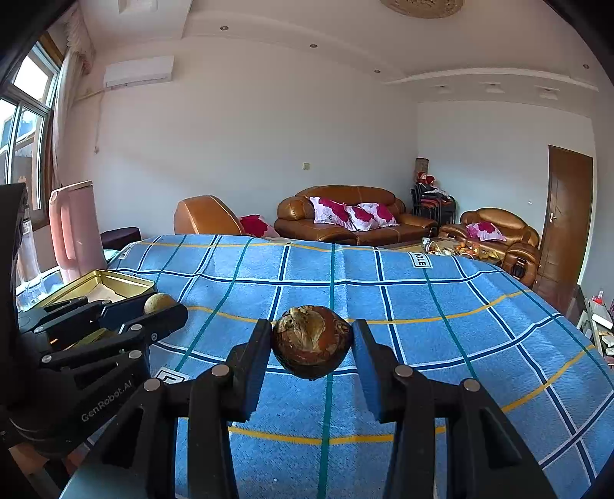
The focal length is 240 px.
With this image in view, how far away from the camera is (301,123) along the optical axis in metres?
2.59

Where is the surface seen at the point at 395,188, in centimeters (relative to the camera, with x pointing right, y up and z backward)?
(148.0, 131.0, -371.3)

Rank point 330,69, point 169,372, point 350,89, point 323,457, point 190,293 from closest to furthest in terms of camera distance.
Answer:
point 323,457 → point 169,372 → point 190,293 → point 330,69 → point 350,89

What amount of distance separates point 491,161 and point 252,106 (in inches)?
144.54

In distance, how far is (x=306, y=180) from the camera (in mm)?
2876

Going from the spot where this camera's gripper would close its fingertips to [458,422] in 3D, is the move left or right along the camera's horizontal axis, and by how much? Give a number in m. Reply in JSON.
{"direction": "right", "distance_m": 0.047}

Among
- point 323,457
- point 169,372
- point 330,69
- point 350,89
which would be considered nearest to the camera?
point 323,457

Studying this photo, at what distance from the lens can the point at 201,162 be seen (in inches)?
85.33

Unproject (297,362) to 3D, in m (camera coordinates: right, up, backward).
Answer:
(-0.005, -0.046, -0.104)

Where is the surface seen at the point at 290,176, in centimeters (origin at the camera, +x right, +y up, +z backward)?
(-23.3, 107.9, -275.5)

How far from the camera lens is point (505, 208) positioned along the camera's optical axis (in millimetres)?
2701

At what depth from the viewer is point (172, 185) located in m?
2.08

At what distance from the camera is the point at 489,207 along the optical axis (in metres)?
2.77

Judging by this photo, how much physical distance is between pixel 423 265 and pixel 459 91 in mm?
4297

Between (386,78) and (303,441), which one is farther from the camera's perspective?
(386,78)

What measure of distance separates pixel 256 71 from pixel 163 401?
10.287 ft

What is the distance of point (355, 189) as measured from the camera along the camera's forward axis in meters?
3.05

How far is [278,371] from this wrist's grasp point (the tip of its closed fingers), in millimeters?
117

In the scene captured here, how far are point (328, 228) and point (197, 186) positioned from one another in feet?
4.83

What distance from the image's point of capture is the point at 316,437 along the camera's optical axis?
0.484ft

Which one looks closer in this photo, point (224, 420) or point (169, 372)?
point (224, 420)

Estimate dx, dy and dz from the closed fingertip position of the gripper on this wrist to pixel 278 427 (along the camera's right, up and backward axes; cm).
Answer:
(-2.6, -9.4, -2.7)

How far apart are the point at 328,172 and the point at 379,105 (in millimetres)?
1630

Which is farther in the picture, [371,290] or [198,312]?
[371,290]

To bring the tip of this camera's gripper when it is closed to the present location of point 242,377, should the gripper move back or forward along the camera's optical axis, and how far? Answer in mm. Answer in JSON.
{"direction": "back", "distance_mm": 55}

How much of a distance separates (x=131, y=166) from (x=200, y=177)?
2.670ft

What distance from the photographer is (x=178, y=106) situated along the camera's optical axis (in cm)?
179.1
